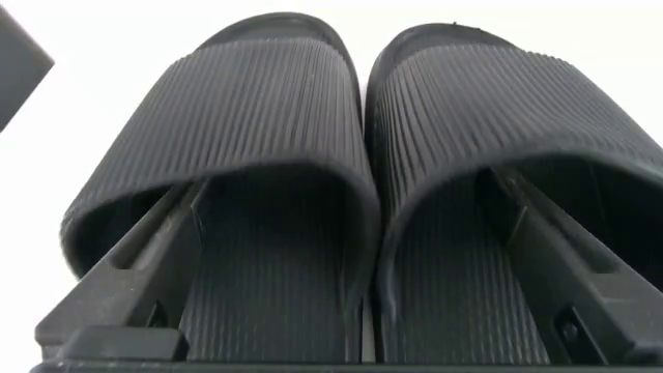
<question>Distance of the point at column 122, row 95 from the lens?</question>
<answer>8.9 in</answer>
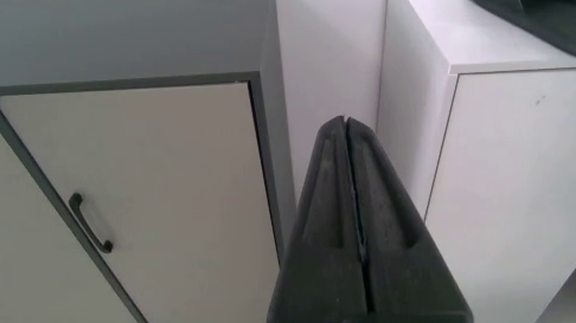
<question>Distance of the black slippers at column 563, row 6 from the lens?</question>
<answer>14.3 in</answer>
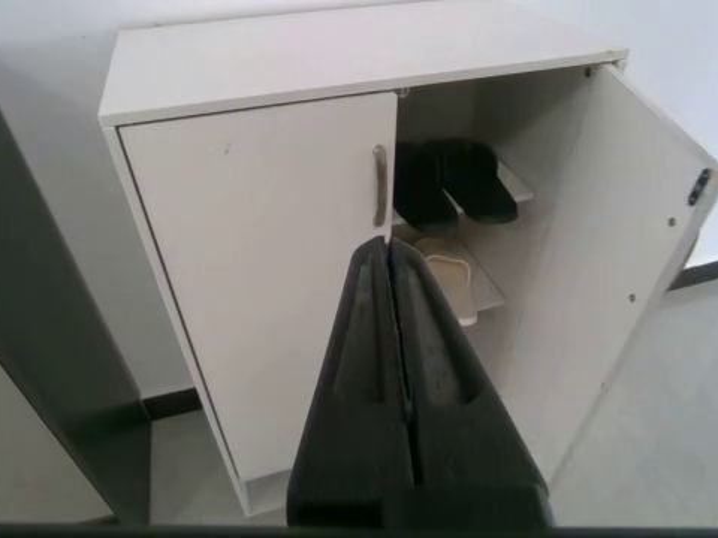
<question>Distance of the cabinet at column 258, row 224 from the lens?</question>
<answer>18.8 in</answer>
